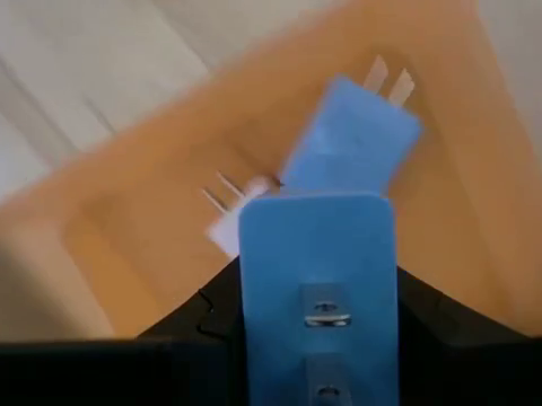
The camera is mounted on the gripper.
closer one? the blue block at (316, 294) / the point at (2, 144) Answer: the blue block at (316, 294)
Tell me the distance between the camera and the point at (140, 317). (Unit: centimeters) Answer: approx. 24.1 cm
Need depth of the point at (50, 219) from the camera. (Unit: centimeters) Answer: approx. 23.9 cm
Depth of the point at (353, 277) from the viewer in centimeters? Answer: approx. 6.6 cm
